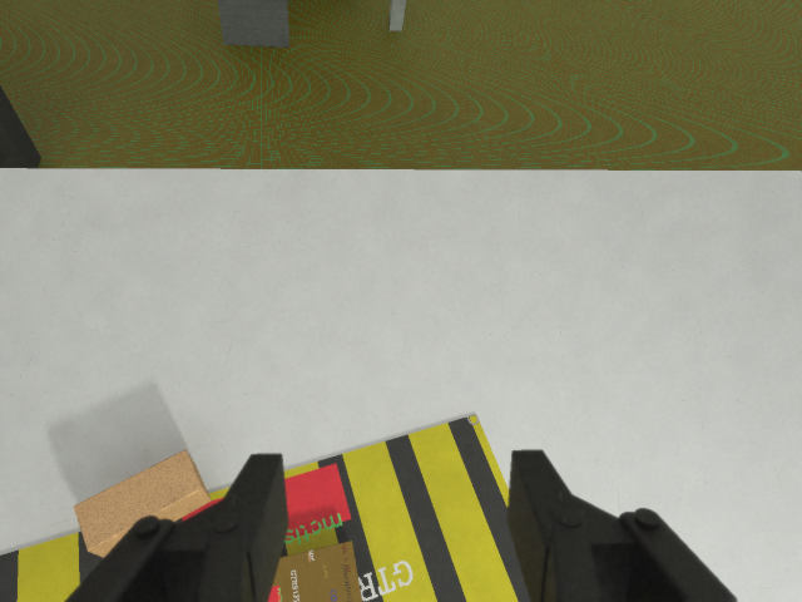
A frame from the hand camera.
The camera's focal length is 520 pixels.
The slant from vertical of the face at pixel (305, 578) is 90 degrees.
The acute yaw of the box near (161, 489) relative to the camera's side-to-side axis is 33 degrees.
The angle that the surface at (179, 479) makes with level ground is 0 degrees.
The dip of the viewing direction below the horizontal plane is 56 degrees.
